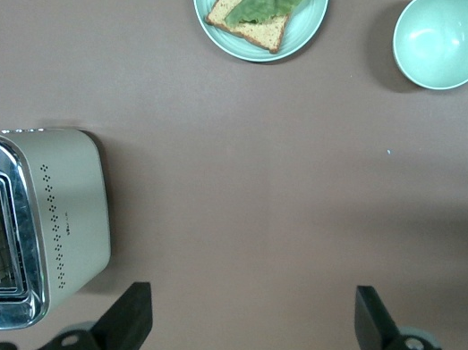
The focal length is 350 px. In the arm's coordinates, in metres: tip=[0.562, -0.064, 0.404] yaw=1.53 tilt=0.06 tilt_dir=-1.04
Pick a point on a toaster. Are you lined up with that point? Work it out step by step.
Toaster: at (40, 222)
Where the gripper would land: (281, 181)
Gap right in the picture: about -0.292 m
Gap up in the picture: about -0.024 m
Picture right, in the arm's axes = (cos(yaw), sin(yaw)) = (cos(1.53), sin(1.53)) = (0.041, 0.999)
Picture up, in the arm's axes = (-sin(yaw), cos(yaw)) = (-0.999, 0.041)
Move = gap right * picture right + gap up * picture up = -0.292 * (0.041, 0.999) + (-0.024) * (-0.999, 0.041) = (0.012, -0.293) m
Goal = tip + move = (0.562, -0.064) + (0.012, -0.293) = (0.574, -0.357) m
Length of the move = sqrt(0.012^2 + (-0.293)^2) = 0.293 m
Lined up (within 0.02 m)? 0.293 >= 0.02, so no
